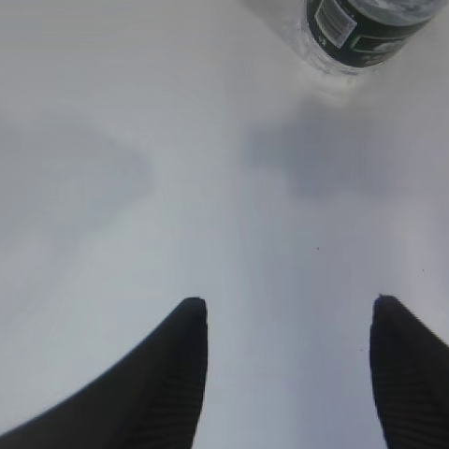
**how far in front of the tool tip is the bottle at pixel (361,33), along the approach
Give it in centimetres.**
~13.0 centimetres.

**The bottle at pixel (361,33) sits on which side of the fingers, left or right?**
Right.

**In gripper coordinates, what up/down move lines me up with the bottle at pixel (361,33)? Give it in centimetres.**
Up 7.2 centimetres.

